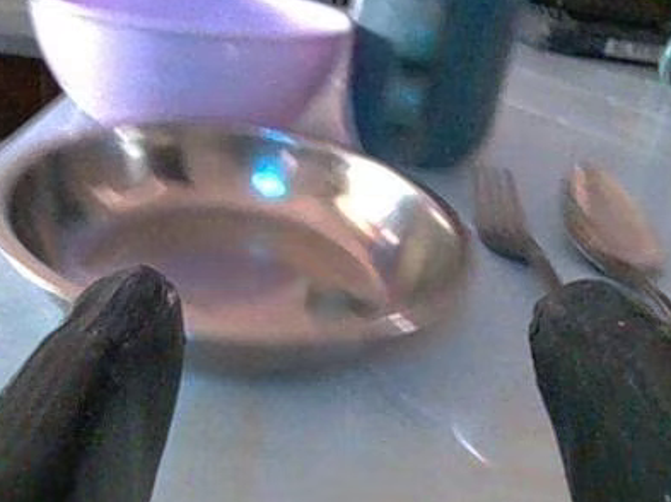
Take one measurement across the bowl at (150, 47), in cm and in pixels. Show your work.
Physical span ~ 12.5 cm
Opposite edges: (40, 47), (349, 47)
Apparent span = 349 - 40 = 309 px
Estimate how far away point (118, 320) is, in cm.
8.2
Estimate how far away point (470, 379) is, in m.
0.201
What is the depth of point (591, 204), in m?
0.294
